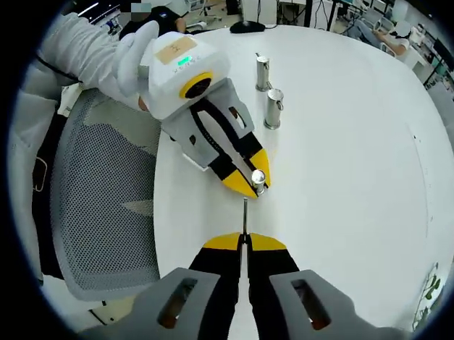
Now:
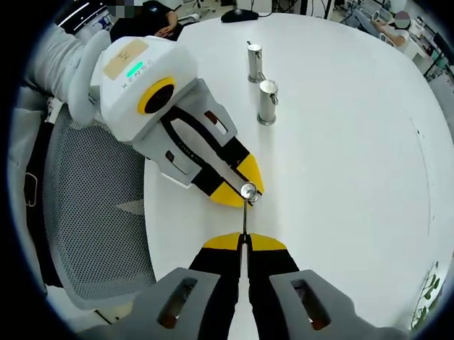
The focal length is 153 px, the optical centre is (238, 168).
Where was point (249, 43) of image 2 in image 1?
[258, 54]
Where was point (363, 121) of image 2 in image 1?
[361, 128]
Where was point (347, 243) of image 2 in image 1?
[347, 239]
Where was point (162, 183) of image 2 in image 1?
[173, 179]
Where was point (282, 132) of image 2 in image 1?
[286, 136]
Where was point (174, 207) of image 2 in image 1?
[184, 201]
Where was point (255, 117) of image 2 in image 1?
[262, 122]
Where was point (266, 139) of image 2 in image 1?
[271, 141]
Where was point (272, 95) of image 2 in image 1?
[278, 102]
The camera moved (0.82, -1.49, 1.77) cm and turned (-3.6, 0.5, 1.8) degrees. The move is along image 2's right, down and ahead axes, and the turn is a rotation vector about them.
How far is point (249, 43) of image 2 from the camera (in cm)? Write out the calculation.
Same point in image 1: (258, 54)
Lens distortion: too large to triangulate
Depth ≈ 17.1 cm
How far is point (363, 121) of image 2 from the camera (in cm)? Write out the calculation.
Same point in image 1: (361, 128)
Lens distortion: too large to triangulate
Depth ≈ 18.1 cm
